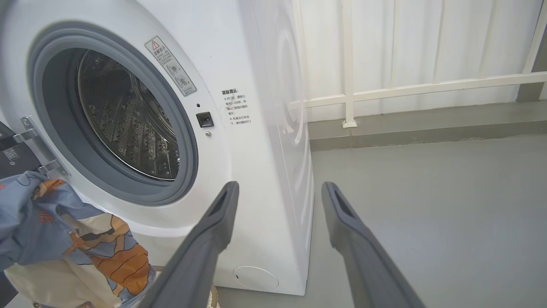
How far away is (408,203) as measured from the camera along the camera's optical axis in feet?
2.106

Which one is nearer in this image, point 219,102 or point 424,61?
point 219,102

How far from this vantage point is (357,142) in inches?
38.01

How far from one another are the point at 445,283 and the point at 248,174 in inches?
19.41

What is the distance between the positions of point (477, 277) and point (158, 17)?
0.735 metres

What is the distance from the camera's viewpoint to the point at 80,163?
0.418 meters

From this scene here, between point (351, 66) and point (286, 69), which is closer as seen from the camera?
point (286, 69)

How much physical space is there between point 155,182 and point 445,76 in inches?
45.39

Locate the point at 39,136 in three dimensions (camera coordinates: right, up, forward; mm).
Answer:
(-473, 34, 397)

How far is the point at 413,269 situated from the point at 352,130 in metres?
0.657

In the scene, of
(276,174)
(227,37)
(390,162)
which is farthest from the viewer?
(390,162)

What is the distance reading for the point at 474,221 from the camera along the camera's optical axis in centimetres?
53.8

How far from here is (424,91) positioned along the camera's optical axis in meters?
0.907

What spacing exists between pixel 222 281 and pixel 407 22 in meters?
1.090

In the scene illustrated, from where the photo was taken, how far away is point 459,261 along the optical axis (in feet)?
1.527

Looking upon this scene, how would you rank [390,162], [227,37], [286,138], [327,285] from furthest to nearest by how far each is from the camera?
[390,162], [327,285], [286,138], [227,37]

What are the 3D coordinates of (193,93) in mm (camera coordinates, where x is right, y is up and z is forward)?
(-110, 83, 287)

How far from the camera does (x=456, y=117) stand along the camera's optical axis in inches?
35.45

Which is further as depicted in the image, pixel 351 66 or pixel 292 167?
pixel 351 66

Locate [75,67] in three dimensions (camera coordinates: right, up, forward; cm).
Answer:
(-37.6, 16.3, 37.9)

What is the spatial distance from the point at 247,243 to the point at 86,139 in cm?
41.8

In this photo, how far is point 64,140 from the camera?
398mm

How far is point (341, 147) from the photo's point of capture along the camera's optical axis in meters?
1.000
